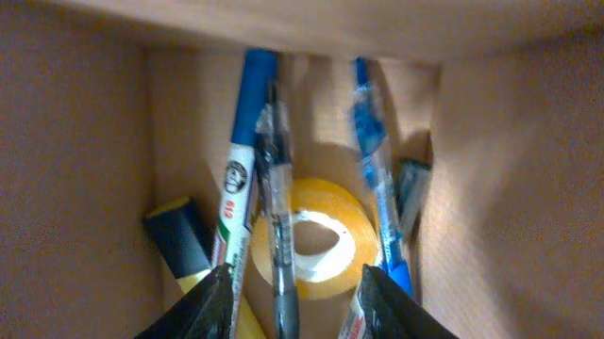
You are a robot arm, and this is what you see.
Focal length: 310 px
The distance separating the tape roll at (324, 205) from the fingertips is 5 cm.
